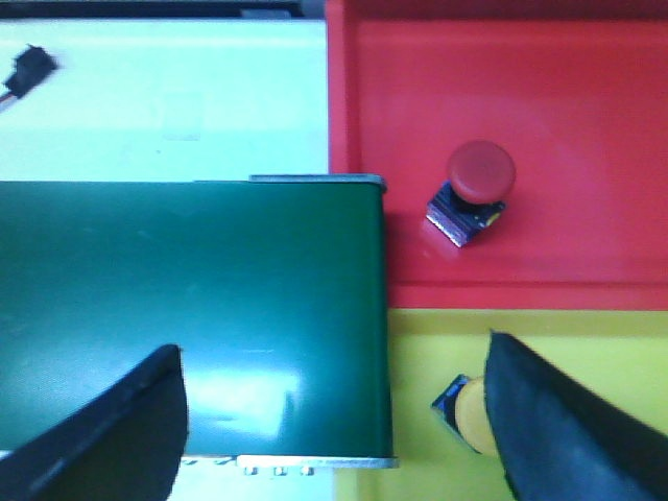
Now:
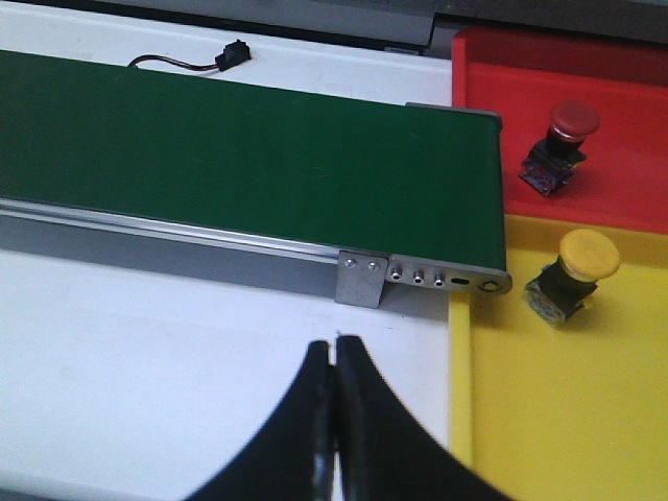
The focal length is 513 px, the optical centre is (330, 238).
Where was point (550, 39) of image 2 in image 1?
out of view
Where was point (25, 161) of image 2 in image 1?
out of view
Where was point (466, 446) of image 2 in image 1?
out of view
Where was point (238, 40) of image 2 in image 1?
[31, 45]
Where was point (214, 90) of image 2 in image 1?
out of view
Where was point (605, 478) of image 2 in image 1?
out of view
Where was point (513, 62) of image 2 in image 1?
[416, 16]
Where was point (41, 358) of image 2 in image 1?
out of view
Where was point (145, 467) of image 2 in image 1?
out of view
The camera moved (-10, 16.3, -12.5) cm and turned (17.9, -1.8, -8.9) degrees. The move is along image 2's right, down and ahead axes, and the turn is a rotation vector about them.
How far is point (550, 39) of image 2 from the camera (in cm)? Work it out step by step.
In image 1: out of view, so can't triangulate
Depth by eye ≈ 53.8 cm
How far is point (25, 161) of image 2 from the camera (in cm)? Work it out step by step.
In image 1: out of view, so can't triangulate
Depth by eye ≈ 36.9 cm
